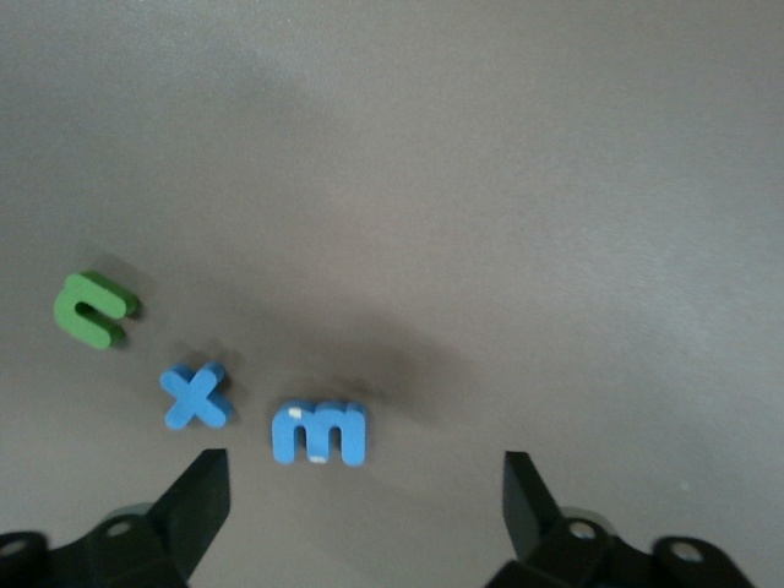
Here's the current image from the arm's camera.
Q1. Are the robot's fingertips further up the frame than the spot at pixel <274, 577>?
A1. Yes.

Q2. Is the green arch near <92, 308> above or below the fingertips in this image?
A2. Above.

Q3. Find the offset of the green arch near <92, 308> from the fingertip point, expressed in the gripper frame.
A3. Left by 107 millimetres, up by 57 millimetres, forward by 23 millimetres.

